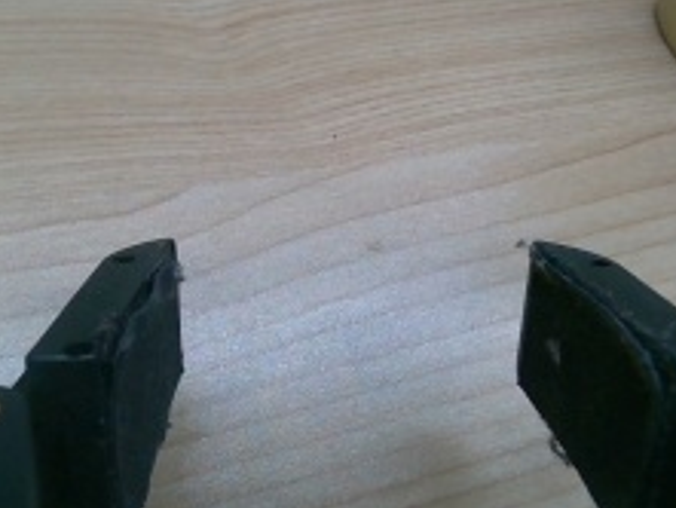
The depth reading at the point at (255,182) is 14.1 cm.
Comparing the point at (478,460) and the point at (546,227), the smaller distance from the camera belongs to the point at (478,460).
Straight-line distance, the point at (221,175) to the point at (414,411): 6.2 cm.
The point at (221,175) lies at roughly 14.0 cm from the camera.
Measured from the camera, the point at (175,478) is 10.7 cm away.
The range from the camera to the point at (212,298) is 12.5 cm.
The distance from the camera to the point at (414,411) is 12.1 cm.
